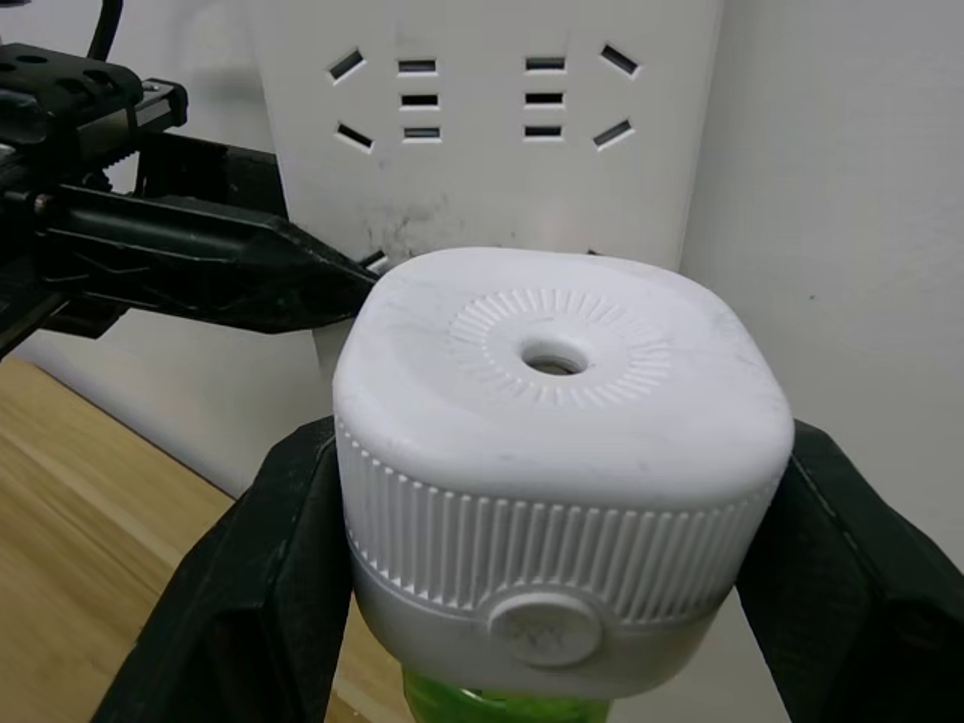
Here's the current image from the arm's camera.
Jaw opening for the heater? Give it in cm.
5.1 cm, roughly.

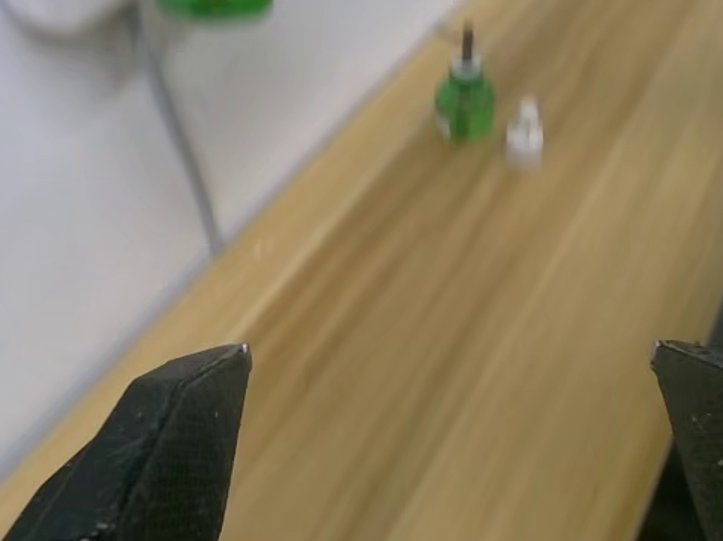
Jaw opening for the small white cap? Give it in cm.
2.8 cm, roughly.

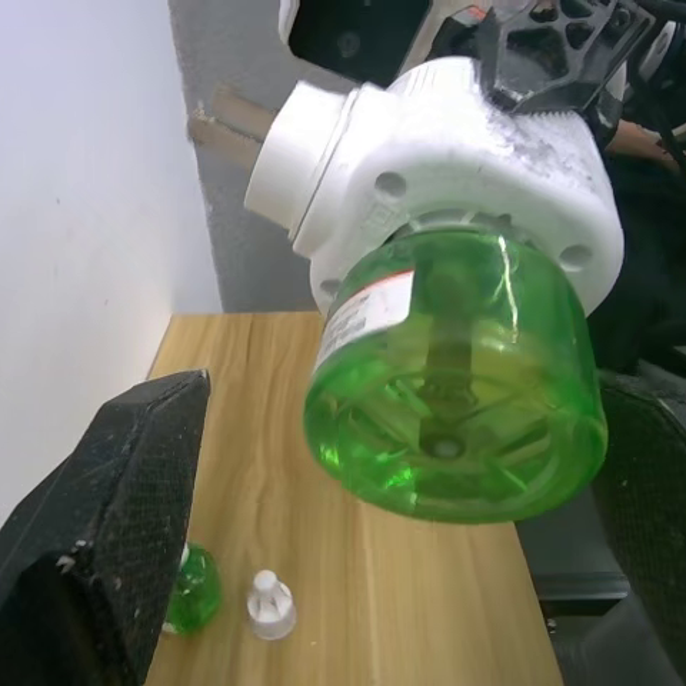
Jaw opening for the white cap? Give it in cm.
2.6 cm, roughly.

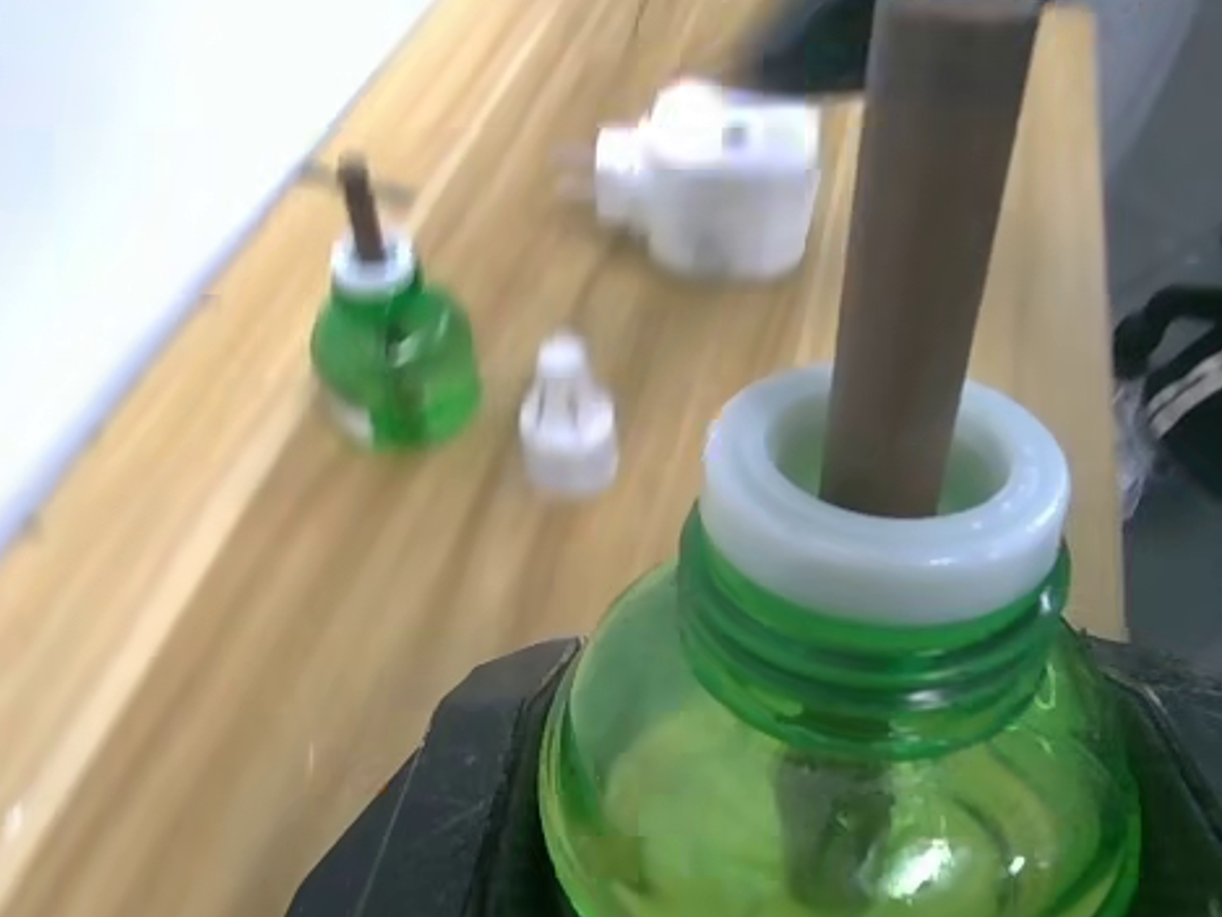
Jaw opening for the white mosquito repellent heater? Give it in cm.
7.3 cm, roughly.

